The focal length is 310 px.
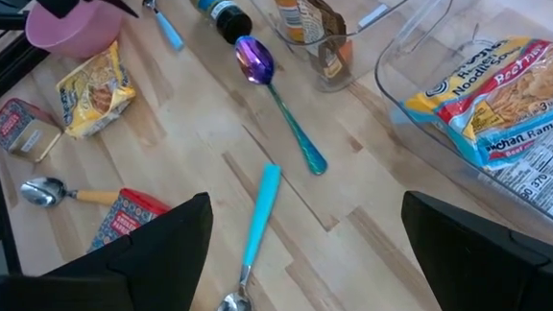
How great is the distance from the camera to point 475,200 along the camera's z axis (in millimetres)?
282

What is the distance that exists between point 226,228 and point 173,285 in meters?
0.28

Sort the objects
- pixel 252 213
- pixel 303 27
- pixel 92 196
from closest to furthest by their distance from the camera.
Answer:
pixel 303 27
pixel 252 213
pixel 92 196

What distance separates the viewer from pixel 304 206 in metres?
0.33

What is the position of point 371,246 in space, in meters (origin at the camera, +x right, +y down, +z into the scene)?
(0.091, 0.087, 0.299)

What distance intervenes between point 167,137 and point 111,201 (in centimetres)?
10.9

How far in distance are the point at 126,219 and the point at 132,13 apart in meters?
0.29

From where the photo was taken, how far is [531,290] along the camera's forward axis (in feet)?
0.20

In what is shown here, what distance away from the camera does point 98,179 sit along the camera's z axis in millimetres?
443

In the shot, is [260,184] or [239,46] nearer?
[260,184]

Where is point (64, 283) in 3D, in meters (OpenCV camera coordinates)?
(-0.030, 0.018, 0.045)

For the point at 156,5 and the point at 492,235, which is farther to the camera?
the point at 156,5

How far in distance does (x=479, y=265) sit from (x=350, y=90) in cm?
30.3

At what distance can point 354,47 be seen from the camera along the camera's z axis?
37.5 cm

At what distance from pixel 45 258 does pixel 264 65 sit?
39.0 cm

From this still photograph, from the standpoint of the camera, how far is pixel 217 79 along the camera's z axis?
0.43m

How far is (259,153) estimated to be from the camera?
37.2cm

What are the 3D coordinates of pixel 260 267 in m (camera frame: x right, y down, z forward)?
(-0.016, 0.117, 0.329)

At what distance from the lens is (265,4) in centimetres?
44.6

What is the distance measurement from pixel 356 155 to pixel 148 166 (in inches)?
10.66

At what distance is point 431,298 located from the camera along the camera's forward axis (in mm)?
269

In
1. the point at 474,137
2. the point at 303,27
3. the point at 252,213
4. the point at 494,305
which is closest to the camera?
the point at 494,305

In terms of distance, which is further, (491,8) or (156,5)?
(156,5)
